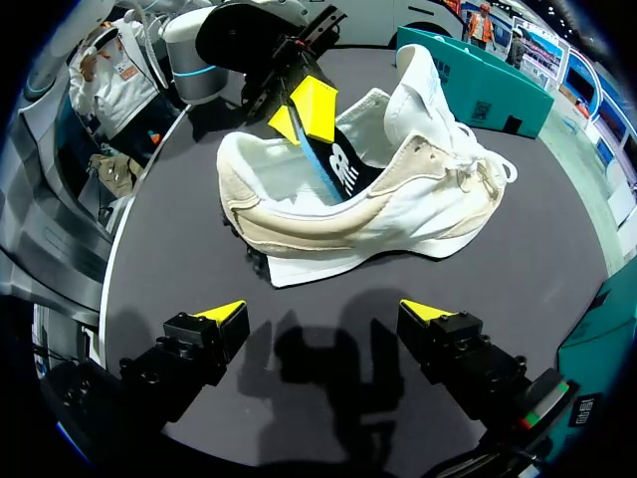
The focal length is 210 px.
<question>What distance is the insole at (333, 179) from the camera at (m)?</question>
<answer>From the lens, the insole at (333, 179) is about 0.118 metres away.</answer>
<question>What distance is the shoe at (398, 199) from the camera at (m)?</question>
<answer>From the lens, the shoe at (398, 199) is about 0.114 metres away.</answer>
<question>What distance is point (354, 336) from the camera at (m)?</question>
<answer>From the lens, point (354, 336) is about 0.155 metres away.</answer>
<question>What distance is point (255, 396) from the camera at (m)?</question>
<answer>From the lens, point (255, 396) is about 0.131 metres away.</answer>
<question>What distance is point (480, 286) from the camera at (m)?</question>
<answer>From the lens, point (480, 286) is about 0.160 metres away.</answer>
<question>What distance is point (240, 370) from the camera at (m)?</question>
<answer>From the lens, point (240, 370) is about 0.143 metres away.</answer>
